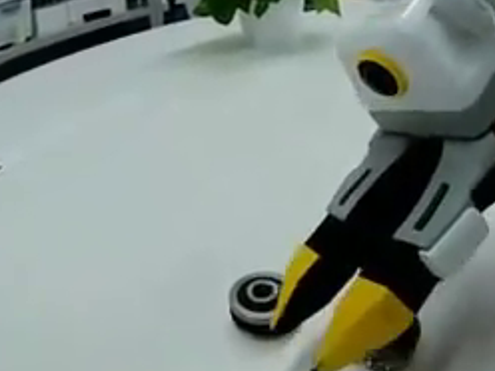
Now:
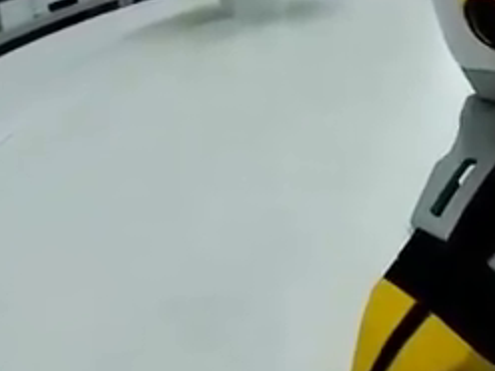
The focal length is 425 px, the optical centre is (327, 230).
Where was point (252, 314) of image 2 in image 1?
[244, 245]
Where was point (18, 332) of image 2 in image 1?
[95, 251]
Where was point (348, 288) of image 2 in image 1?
[302, 235]
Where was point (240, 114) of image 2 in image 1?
[250, 130]
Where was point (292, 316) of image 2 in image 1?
[267, 247]
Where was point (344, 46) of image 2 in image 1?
[338, 81]
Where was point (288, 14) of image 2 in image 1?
[301, 45]
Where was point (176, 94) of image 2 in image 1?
[204, 112]
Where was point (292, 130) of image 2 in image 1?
[285, 144]
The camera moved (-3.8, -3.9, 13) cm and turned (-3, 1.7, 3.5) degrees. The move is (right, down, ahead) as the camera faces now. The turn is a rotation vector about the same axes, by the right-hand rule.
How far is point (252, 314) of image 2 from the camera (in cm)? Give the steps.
In image 1: (244, 245)
Lens distortion: small
Corrected for the turn = (244, 245) rotated by (3, -1.7, -3.5) degrees = (231, 228)
Disparity in y = 228 − 314 = -86 px
Pixels from centre = 228 − 230 = -2 px
Depth = (focal length × move down − pixels from centre × move ahead) ÷ disparity = (425 × (-3.9) − (-2) × 13) ÷ (-86) = (-1657.5 − (-26)) ÷ (-86) = -1631.5 ÷ (-86) = 19.0 cm
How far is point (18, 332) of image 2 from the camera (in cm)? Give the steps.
In image 1: (95, 251)
Lens distortion: too large to triangulate
Depth by eye ≈ 16.8 cm
